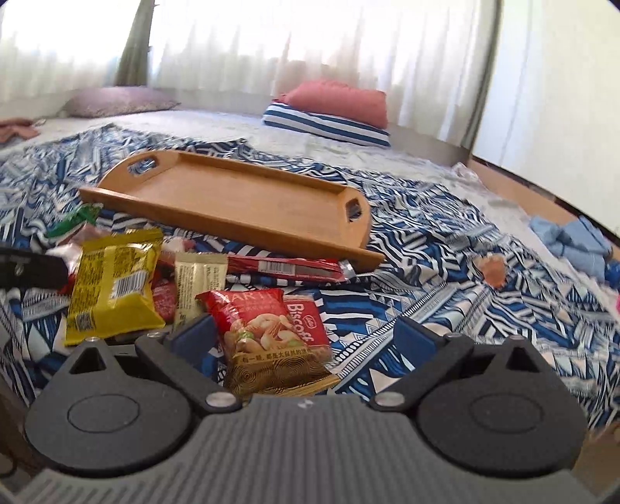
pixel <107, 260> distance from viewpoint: 172 mm.
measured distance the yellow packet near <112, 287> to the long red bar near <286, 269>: 146 mm.
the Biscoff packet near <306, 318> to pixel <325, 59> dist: 1765 mm.
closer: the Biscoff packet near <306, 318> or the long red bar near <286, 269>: The Biscoff packet.
